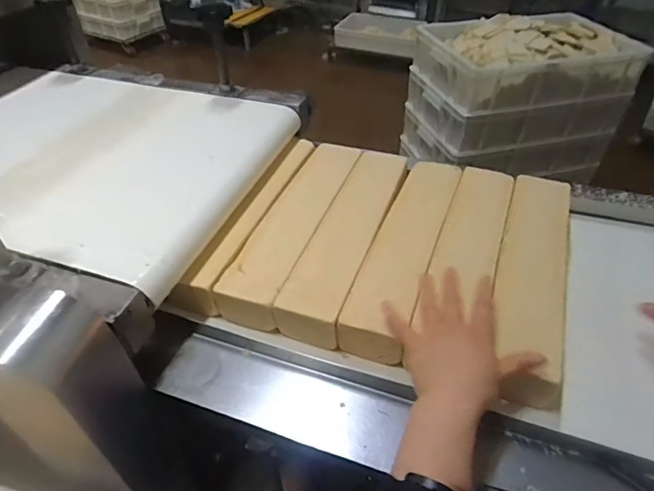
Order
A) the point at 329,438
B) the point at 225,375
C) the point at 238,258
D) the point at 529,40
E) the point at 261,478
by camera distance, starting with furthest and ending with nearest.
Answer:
the point at 529,40, the point at 261,478, the point at 238,258, the point at 225,375, the point at 329,438

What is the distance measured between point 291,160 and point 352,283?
272 millimetres

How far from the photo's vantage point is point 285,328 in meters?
0.547

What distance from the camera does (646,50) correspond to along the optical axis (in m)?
1.096

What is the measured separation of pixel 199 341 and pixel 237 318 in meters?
0.051

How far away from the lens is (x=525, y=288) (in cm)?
52.1

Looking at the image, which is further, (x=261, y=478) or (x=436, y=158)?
(x=436, y=158)

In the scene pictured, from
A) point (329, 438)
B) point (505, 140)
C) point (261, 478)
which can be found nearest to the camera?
point (329, 438)

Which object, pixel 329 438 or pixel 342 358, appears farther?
pixel 342 358

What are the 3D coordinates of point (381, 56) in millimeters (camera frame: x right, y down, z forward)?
(297, -1040, 2570)

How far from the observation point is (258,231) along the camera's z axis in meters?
0.621

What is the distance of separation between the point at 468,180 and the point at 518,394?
0.989 feet

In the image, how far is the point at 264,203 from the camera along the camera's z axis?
66.8 cm

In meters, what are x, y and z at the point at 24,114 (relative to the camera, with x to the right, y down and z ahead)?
(-0.500, -0.216, 0.776)

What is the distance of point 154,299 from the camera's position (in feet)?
1.640

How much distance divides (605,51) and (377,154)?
79.6 cm

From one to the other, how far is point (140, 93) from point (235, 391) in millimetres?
575

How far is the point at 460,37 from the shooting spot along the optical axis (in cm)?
127.1

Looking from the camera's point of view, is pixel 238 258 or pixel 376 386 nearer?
pixel 376 386

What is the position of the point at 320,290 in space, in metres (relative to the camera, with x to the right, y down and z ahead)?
(-0.008, 0.053, 0.540)

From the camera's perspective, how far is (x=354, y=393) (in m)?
0.497

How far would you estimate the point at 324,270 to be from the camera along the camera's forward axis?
57.0cm

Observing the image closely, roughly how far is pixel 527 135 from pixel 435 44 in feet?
1.174
